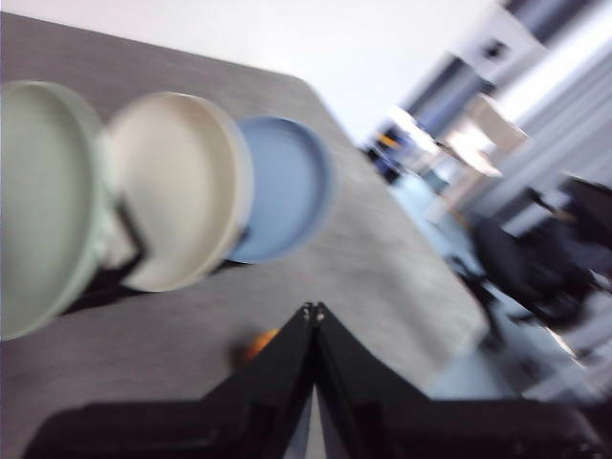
For this image, determine the depth of the spot at 311,82.
I'd say 1.163 m.

Can you tell how far the spot at 329,375 is from the camera?
Depth: 0.095 m.

The spot at 60,371 — depth?
Roughly 0.379 m.

how far is the spot at 359,120 from the spot at 311,82 in real life
Around 0.352 m, point to point.

Estimate the true distance between the spot at 329,375 and the spot at 60,371.
Close to 0.372 m.

Find the distance between the spot at 368,197 and the camera.
About 0.959 m from the camera.

i need the depth for the spot at 359,120
1.475 m.

Along the optical axis, what's the offset from the spot at 151,111 to the spot at 264,79?
0.557 m farther.

